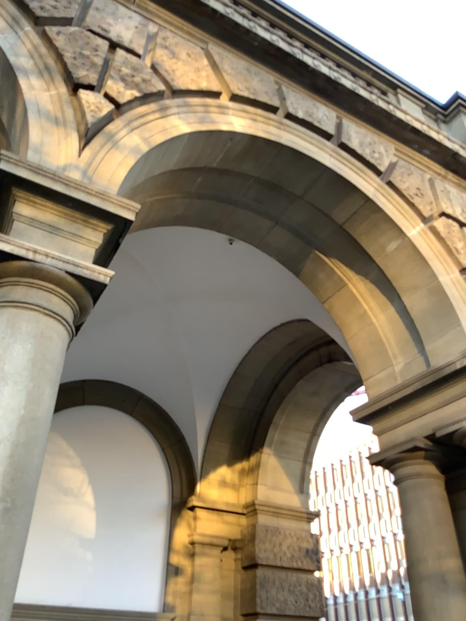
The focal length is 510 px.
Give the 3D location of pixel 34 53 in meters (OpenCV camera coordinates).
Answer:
(-1.07, -1.36, 2.79)

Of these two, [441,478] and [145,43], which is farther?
[441,478]

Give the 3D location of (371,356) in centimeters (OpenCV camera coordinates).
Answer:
(116, 44, 429)

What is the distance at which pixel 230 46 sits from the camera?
3.85 m

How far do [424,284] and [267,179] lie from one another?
1.42 m

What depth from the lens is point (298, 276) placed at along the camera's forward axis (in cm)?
467

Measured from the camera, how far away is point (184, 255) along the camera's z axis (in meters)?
4.80

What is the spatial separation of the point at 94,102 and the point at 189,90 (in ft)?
2.61

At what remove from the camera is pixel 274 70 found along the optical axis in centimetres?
398

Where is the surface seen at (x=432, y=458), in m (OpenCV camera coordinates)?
(1.42, 1.09, 3.64)

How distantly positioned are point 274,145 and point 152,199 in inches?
37.2

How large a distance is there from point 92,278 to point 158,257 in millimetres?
2723

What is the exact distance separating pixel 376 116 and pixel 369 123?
10 cm

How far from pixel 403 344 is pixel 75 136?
9.36ft

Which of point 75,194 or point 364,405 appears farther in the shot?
point 364,405

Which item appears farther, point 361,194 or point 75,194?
point 361,194

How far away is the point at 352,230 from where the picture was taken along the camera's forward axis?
13.5 ft

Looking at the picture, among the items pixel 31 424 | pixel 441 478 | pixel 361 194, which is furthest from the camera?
pixel 361 194

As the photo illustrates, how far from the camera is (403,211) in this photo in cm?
397

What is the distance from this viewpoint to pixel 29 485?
66.9 inches

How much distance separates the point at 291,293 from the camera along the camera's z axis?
16.0 ft

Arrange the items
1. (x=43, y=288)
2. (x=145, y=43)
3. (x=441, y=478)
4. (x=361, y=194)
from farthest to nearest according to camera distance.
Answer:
(x=361, y=194), (x=441, y=478), (x=145, y=43), (x=43, y=288)

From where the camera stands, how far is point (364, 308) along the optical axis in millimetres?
4324
